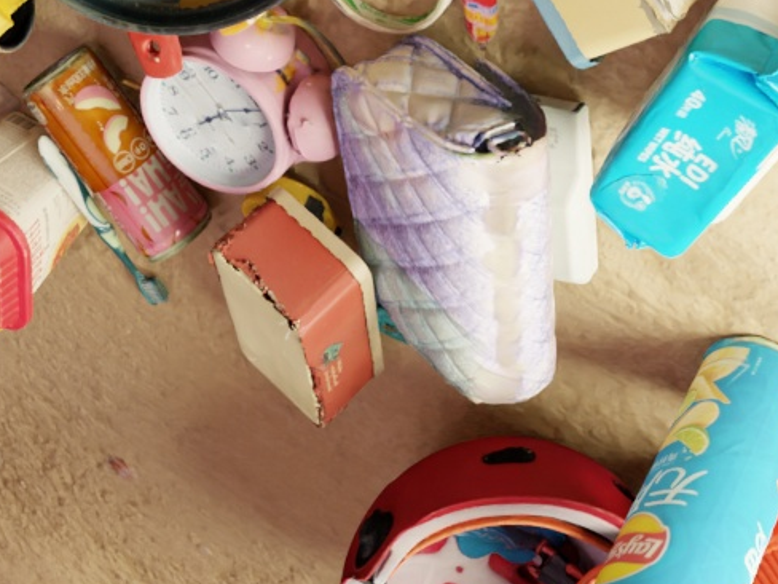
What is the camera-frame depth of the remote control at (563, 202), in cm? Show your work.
Opposite edges: (561, 99), (580, 284)
True span across the view: about 10.5 cm
Apparent span = sqrt((580 - 561)^2 + (284 - 99)^2) = 186 px
Focal length: about 1460 px
Depth = focal length * true span / apparent span = 1460 * 10.5 / 186 = 82.4 cm
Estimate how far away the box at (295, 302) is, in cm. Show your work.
Opposite edges: (249, 196), (365, 385)
True span across the view: about 13.9 cm
Apparent span = sqrt((365 - 249)^2 + (385 - 196)^2) = 222 px
Depth = focal length * true span / apparent span = 1460 * 13.9 / 222 = 91.4 cm
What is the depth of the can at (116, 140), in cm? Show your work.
Opposite edges: (51, 66), (185, 245)
True span across the view: about 15.1 cm
Apparent span = sqrt((185 - 51)^2 + (245 - 66)^2) = 224 px
Depth = focal length * true span / apparent span = 1460 * 15.1 / 224 = 98.4 cm
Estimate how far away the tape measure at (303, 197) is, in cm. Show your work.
Opposite edges: (240, 205), (340, 224)
True span across the view: about 6.5 cm
Apparent span = sqrt((340 - 240)^2 + (224 - 205)^2) = 102 px
Depth = focal length * true span / apparent span = 1460 * 6.5 / 102 = 93.0 cm
